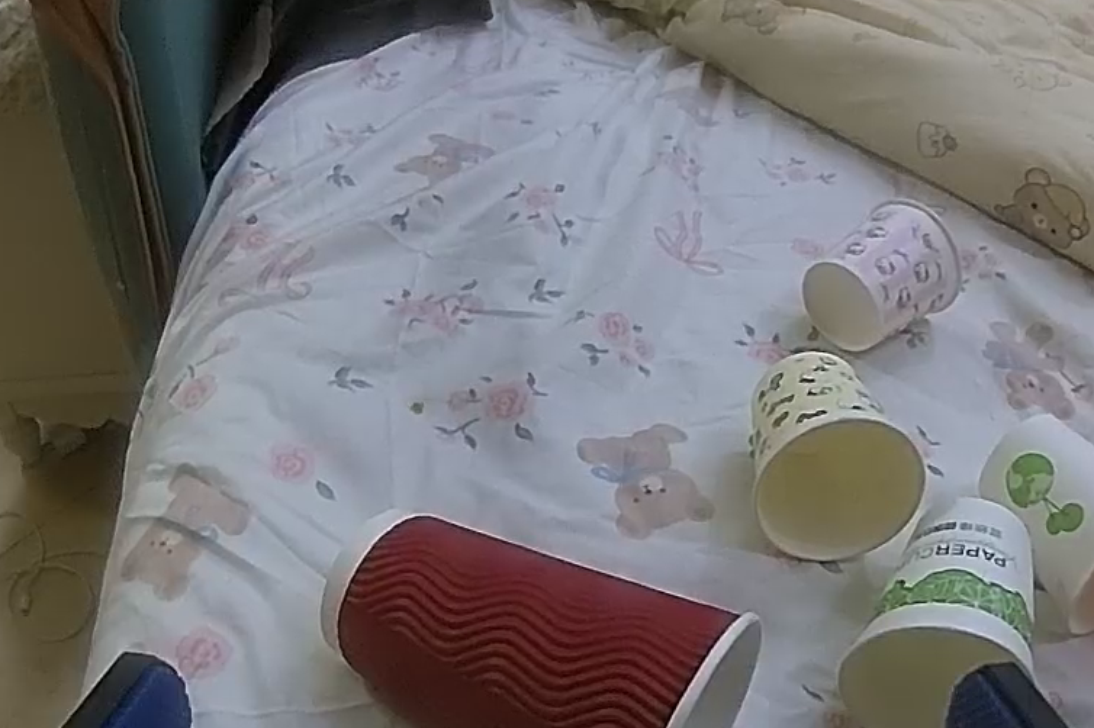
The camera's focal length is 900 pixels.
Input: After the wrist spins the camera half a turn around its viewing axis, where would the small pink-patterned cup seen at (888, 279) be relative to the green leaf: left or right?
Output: right
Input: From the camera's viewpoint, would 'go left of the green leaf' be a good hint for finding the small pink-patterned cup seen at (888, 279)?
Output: yes
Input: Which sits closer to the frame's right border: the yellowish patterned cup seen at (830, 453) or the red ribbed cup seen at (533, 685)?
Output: the yellowish patterned cup
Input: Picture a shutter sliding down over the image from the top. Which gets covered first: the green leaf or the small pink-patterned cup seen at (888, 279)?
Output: the small pink-patterned cup
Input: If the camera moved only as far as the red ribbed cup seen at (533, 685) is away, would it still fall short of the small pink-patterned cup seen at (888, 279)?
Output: yes
